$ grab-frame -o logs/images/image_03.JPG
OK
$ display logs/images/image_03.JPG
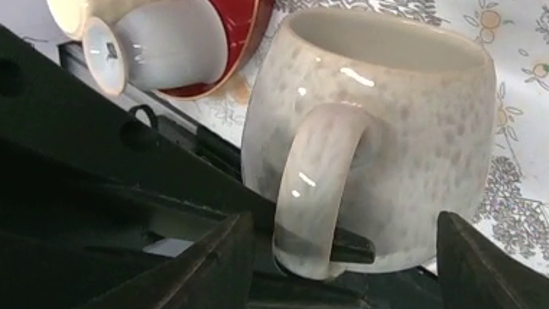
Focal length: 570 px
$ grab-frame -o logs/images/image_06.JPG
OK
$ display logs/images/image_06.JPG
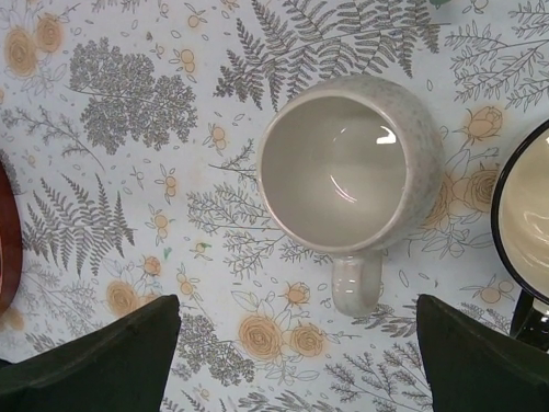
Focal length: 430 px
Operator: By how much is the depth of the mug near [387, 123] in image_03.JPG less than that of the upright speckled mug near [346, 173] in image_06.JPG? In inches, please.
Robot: 4.2 in.
